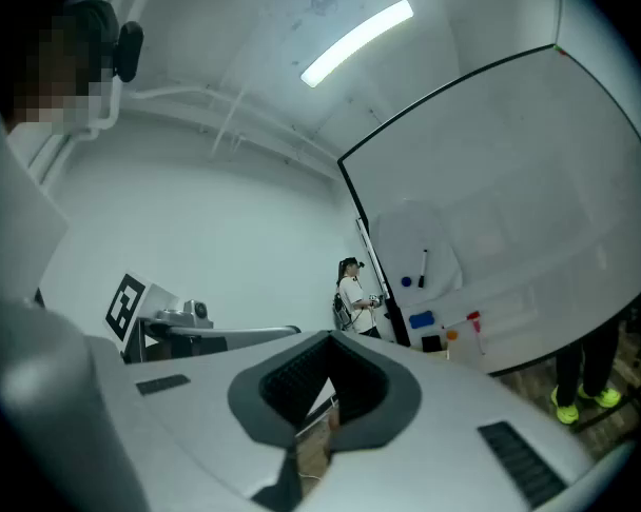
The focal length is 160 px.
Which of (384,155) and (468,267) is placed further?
(384,155)

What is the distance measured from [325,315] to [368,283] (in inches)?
39.18

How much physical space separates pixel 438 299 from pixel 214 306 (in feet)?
5.155

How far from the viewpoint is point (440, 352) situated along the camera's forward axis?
0.322 metres

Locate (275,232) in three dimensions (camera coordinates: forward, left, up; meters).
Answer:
(1.954, 0.564, 0.297)

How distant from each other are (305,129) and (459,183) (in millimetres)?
2589

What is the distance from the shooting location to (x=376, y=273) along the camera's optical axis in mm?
2701

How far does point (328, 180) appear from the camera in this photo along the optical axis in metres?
3.239

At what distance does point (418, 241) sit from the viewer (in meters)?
0.417

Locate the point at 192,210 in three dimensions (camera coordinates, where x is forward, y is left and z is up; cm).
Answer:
(131.9, 127.7, 44.9)

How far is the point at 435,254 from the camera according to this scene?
0.383 meters

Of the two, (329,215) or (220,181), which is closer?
(220,181)

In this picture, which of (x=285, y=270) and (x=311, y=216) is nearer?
(x=285, y=270)

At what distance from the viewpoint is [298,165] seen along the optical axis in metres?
2.621

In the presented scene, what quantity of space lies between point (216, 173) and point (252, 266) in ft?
3.932

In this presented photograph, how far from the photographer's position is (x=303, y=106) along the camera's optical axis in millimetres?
1718

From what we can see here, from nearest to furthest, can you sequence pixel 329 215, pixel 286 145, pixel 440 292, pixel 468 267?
pixel 468 267 → pixel 440 292 → pixel 286 145 → pixel 329 215

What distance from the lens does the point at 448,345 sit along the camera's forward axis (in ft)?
1.131

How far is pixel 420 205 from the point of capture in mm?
409

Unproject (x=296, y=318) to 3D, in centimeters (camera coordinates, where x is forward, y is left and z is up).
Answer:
(177.1, 27.7, -72.6)

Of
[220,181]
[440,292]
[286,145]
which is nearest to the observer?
[440,292]

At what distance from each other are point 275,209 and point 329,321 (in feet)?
5.576

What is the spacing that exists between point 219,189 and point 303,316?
1773mm
